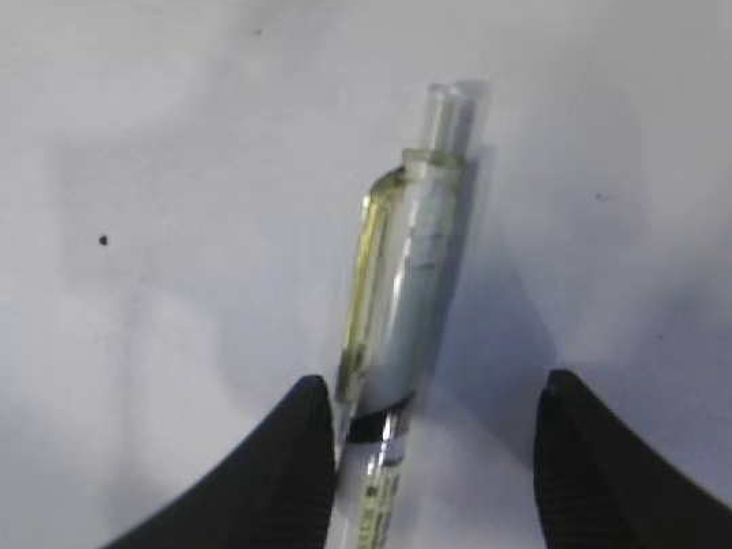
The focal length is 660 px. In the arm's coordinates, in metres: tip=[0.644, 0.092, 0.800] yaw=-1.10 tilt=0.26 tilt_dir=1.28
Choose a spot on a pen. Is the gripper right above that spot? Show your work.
Pen: at (412, 204)
Where the gripper would land: (432, 388)
Gap right in the image ≈ -0.003 m
Gap up in the image ≈ 0.034 m
Image right, in the arm's axes = (cos(yaw), sin(yaw)) = (cos(-1.10), sin(-1.10)) = (0.454, -0.891)
Image up, in the arm's axes = (-sin(yaw), cos(yaw)) = (0.891, 0.454)
Move = gap right · image right + gap up · image up = -0.003 · (0.454, -0.891) + 0.034 · (0.891, 0.454) = (0.029, 0.018) m
Goal = tip + move = (0.644, 0.092) + (0.029, 0.018) = (0.673, 0.110) m
Length of the move = √(0.029² + 0.018²) = 0.034 m
Lined up (within 0.02 m)? 0.034 ≥ 0.02, so no
